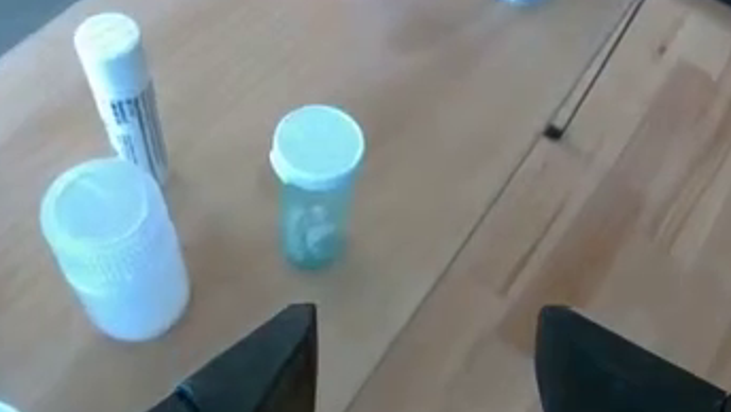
Question: Between the green-tinted bottle seen at (315,187) and the slim white tube, which object is the farther one from the gripper's fingertips? Answer in JSON.
Answer: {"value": "slim white tube"}

Question: If the robot picked up the green-tinted bottle seen at (315,187), would it need to carry it left or right to reach the white-capped bottle seen at (113,249)? Answer in JSON.
Answer: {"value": "left"}

Question: Image-space vertical direction of the slim white tube relative to the white-capped bottle seen at (113,249): up or down? Answer in JSON.
Answer: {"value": "up"}

